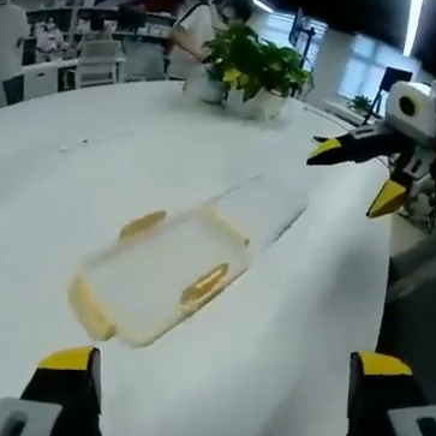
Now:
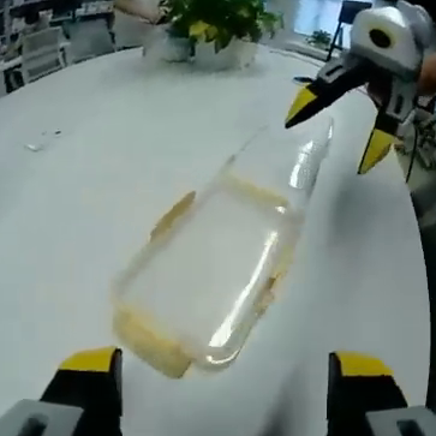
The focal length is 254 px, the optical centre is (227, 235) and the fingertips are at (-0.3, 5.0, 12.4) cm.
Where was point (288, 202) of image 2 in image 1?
[250, 242]
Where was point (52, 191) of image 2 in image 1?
[67, 186]
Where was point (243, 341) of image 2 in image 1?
[162, 333]
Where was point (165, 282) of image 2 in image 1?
[120, 274]
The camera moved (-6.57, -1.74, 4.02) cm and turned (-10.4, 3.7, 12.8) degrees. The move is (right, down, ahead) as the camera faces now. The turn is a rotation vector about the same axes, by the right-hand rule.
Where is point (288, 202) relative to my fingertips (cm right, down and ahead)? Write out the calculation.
Match in image 1: (250, 242)
Lens distortion: small
Corrected for the turn = (250, 242) rotated by (10.4, -3.7, -12.8) degrees = (230, 192)
Parallax in x = 230 − 288 = -58 px
Pixels from centre = 230 − 227 = 3 px
Depth = (focal length × move right − pixels from centre × move ahead) ÷ parallax = (254 × (-6.57) − 3 × 4.02) ÷ (-58) = (-1668.78 − 12.06) ÷ (-58) = -1680.84 ÷ (-58) = 29.0 cm
Right of the camera ≈ 7.2 cm
Down from the camera ≈ -3.9 cm
From the fingertips = (right, down, depth) − fingertips = (7.2, -3.9, 29.0) − (-0.3, 5.0, 12.4) = (7.5, -8.9, 16.6) cm
Would closing now pinch that exact spot? no
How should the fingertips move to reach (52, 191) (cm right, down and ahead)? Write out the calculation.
Match in image 1: (67, 186)
Lens distortion: too large to triangulate
Depth by eye ≈ 25.0 cm
Right of the camera ≈ -21.1 cm
Down from the camera ≈ -5.3 cm
From the fingertips = (right, down, depth) − fingertips = (-21.1, -5.3, 25.0) − (-0.3, 5.0, 12.4) = (-20.8, -10.3, 12.6) cm
Would closing now pinch that exact spot? no
